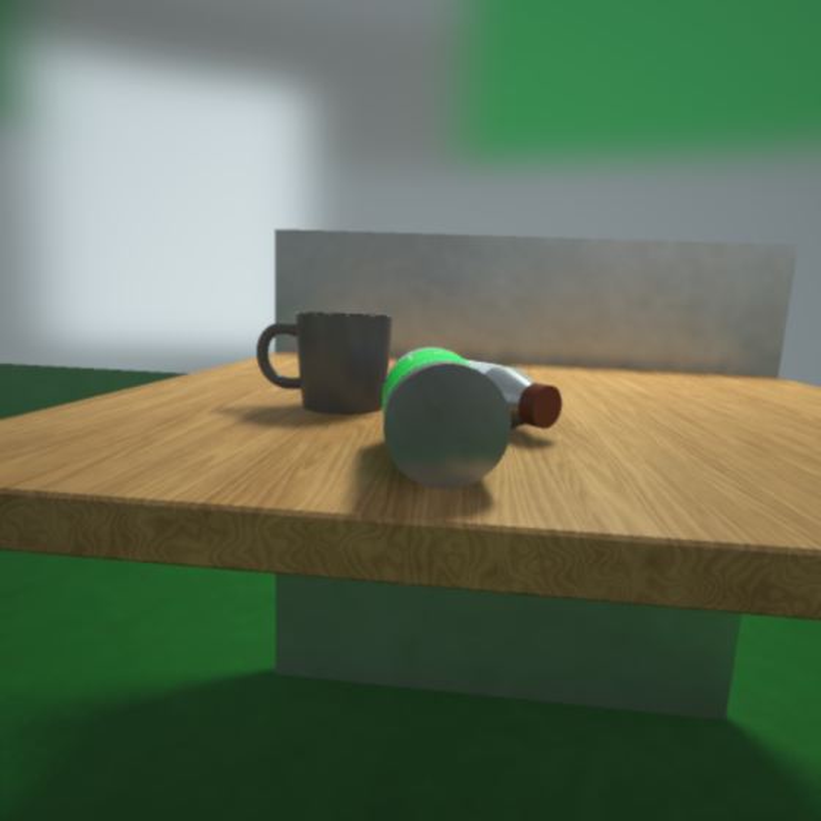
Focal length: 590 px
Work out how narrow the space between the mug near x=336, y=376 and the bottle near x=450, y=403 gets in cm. About 5.2 cm
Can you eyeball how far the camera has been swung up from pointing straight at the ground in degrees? About 80 deg
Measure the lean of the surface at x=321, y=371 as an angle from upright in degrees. About 5 deg
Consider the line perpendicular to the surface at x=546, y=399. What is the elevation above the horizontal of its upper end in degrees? About 1 deg
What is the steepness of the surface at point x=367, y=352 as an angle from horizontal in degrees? About 87 deg
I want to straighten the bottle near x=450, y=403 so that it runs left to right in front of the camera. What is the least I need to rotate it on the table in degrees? About 87 deg
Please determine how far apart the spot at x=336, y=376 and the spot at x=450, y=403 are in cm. About 19.4 cm
